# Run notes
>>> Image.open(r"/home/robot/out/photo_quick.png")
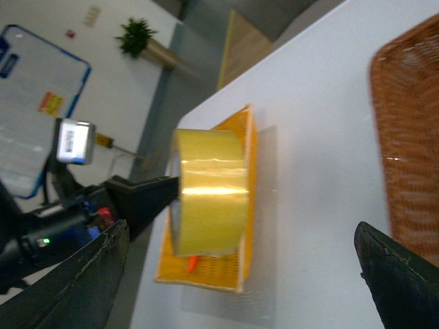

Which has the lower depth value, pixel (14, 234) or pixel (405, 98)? pixel (14, 234)
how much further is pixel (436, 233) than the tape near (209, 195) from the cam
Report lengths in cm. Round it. 10
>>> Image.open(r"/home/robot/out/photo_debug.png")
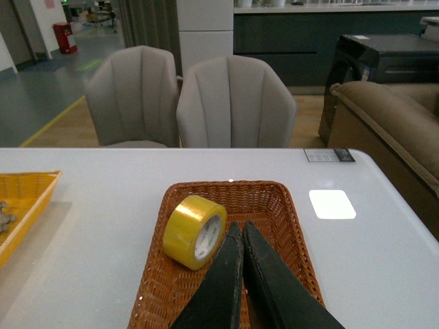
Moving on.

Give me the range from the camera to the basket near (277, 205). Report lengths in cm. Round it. 55
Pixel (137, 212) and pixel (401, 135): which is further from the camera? pixel (401, 135)
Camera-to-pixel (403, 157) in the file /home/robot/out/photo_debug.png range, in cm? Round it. 105
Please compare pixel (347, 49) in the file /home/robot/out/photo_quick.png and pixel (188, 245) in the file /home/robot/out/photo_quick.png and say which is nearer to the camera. pixel (188, 245) in the file /home/robot/out/photo_quick.png
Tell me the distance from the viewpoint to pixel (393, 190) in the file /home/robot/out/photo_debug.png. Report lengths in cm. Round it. 68
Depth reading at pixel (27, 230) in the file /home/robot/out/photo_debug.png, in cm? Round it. 55
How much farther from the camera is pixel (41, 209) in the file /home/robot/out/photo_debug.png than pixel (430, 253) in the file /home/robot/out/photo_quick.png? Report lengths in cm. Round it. 30
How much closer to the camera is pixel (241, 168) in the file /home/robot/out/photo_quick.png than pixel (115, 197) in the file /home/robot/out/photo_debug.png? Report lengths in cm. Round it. 44
